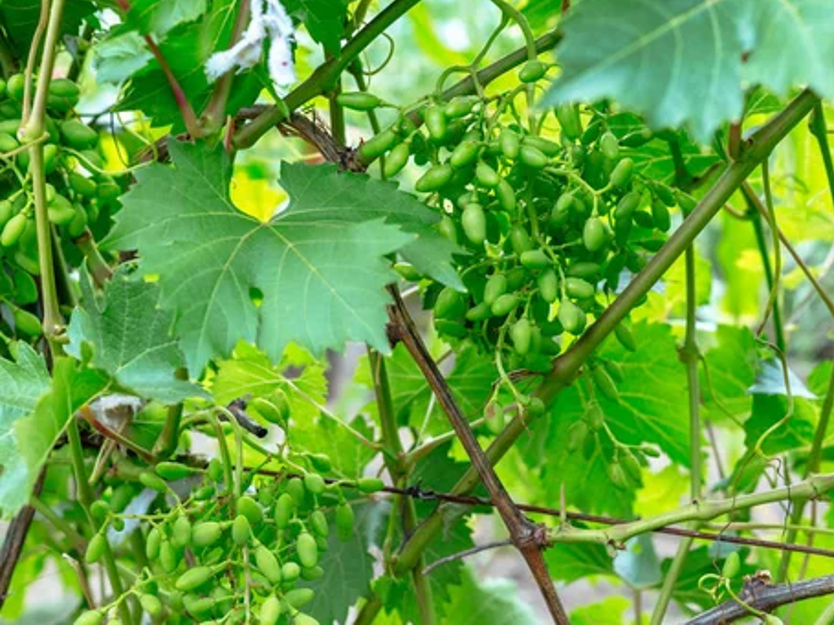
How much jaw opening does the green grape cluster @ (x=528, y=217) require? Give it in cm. 10.7 cm
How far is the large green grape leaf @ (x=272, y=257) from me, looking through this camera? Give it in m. 0.700 m
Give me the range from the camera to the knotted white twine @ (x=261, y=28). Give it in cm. 68.5 cm
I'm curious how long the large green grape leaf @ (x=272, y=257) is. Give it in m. 0.124 m
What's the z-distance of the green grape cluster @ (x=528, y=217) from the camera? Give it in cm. 72.6 cm
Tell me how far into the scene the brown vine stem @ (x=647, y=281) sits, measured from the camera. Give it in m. 0.754 m
